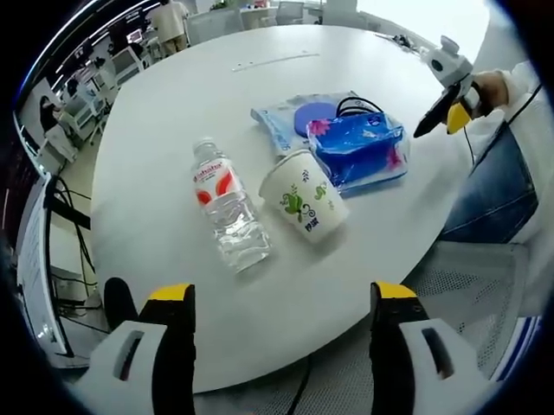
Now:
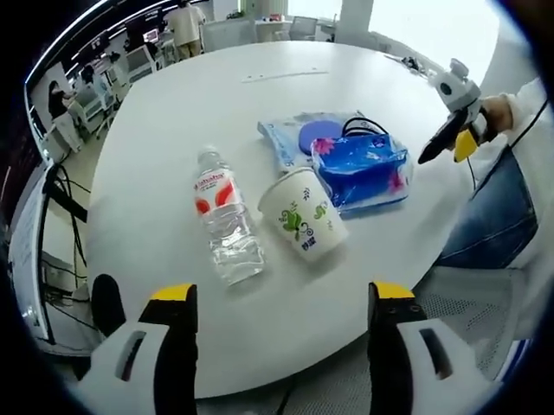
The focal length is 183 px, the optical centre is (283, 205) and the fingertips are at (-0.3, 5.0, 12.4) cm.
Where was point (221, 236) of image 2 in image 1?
[224, 225]
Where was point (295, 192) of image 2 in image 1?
[294, 175]
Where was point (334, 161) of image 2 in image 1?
[330, 141]
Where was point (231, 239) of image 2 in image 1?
[235, 227]
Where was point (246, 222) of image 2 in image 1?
[248, 208]
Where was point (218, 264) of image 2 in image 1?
[224, 253]
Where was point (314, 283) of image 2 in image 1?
[320, 263]
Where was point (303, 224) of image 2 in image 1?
[304, 206]
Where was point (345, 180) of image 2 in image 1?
[343, 159]
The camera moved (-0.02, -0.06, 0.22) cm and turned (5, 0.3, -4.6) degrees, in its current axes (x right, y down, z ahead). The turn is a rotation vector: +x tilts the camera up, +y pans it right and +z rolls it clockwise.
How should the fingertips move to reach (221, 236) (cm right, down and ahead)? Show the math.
Match in image 1: (224, 225)
Lens distortion: small
With the camera's turn undone = (224, 225) rotated by (-5, -0.3, 4.6) degrees = (220, 236)
Disparity in x = 220 - 221 = -1 px, too small to triangulate
Depth by eye ≈ 16.8 cm
Right of the camera ≈ -6.0 cm
Down from the camera ≈ 3.0 cm
From the fingertips = (right, down, depth) - fingertips = (-6.0, 3.0, 16.8) - (-0.3, 5.0, 12.4) = (-5.7, -2.0, 4.4) cm
Between the fingers? no
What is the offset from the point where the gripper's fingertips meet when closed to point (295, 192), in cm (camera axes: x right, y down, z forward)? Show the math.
Match in image 1: (294, 175)
Lens distortion: small
With the camera's turn undone = (294, 175) rotated by (-5, -0.3, 4.6) degrees = (295, 192)
Disparity in x = 295 - 295 = 0 px, too small to triangulate
Depth by eye ≈ 17.2 cm
Right of the camera = (x - centre x) * depth / focal length = (295 - 283) * 17.2 / 183 = 1.1 cm
Down from the camera = (y - centre y) * depth / focal length = (192 - 205) * 17.2 / 183 = -1.2 cm
From the fingertips = (right, down, depth) - fingertips = (1.1, -1.2, 17.2) - (-0.3, 5.0, 12.4) = (1.4, -6.2, 4.8) cm
Between the fingers? no
